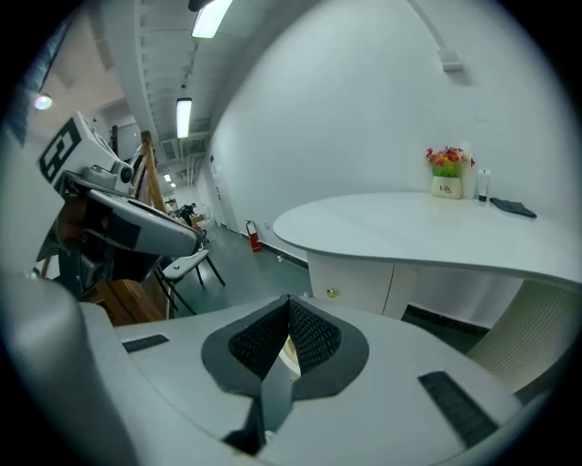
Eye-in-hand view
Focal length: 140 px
- How far is the knob @ 332,294 from where the picture was taken (metres)? Just the number.
= 0.32
- What's the distance from my viewpoint to point 228,220 (metres)? Just the number.
= 3.03
- How far into the scene is point 235,209, counting from the camera (metres)? Just the number.
= 2.37
- I want to know how far point 409,181 is from the camera. Report lengths in metres. Just the number.
= 0.48
- Find which of point 271,157 and point 171,166 lies farther from the camera.
= point 171,166
- Distance between the knob @ 332,294 and point 228,220 please
Report lengths in metres. Just the number.
= 3.15
